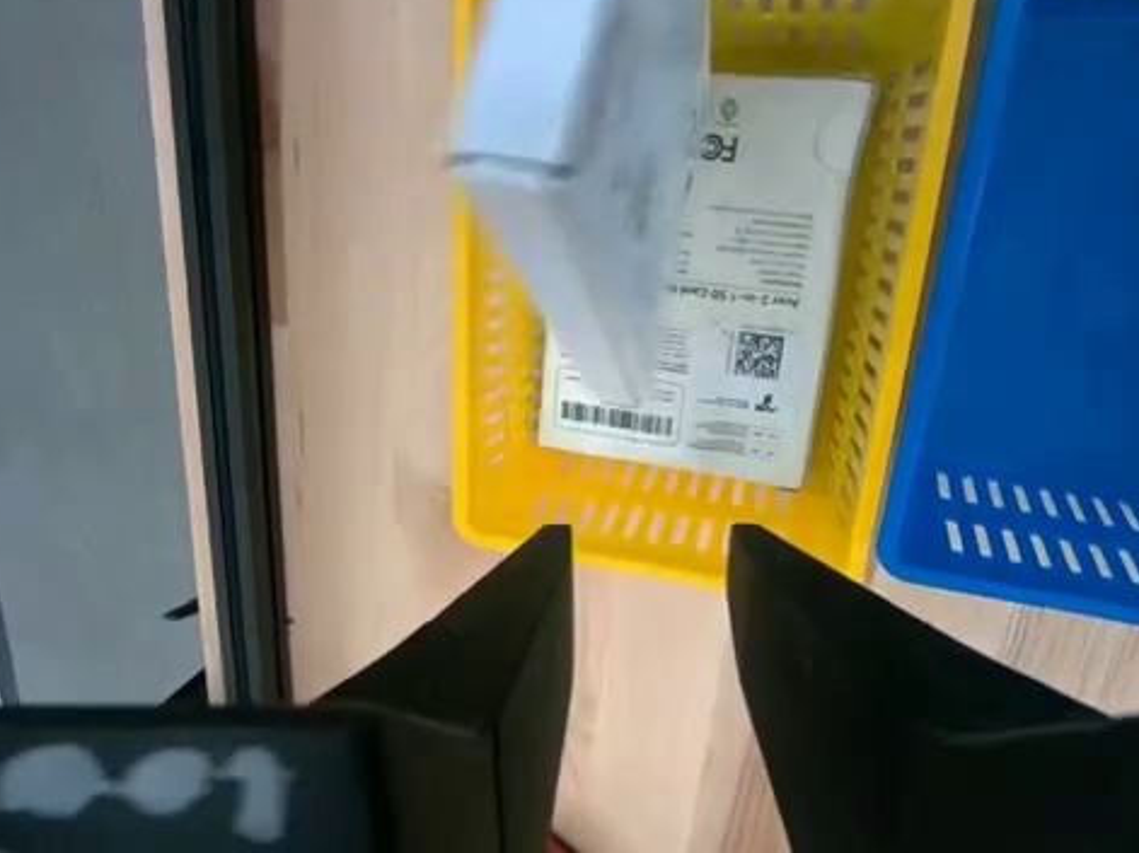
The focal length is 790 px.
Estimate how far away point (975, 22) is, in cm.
16.8
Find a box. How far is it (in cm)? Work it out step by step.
Position in the image: (717, 421)
Endpoints: (666, 465), (735, 75)
Size in pixels = sqrt((735 - 666)^2 + (465 - 75)^2) = 396 px
True size ≈ 11.2 cm
Depth = focal length * true size / size in pixels = 790 * 11.2 / 396 = 22.3 cm
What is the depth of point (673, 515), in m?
0.228
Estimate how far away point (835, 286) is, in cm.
21.4
